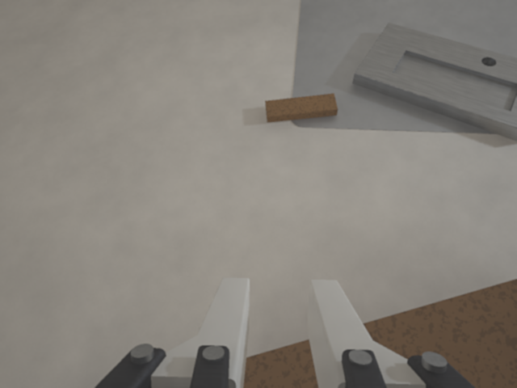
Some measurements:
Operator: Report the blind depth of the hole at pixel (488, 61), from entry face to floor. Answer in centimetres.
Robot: 0.8 cm.
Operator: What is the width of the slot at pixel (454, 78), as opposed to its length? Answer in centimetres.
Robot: 3.9 cm.
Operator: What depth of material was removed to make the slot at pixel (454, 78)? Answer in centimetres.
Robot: 0.4 cm.
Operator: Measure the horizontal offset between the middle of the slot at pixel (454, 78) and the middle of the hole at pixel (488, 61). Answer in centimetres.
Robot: 4.5 cm.
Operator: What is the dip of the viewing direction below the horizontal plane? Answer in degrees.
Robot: 61°.
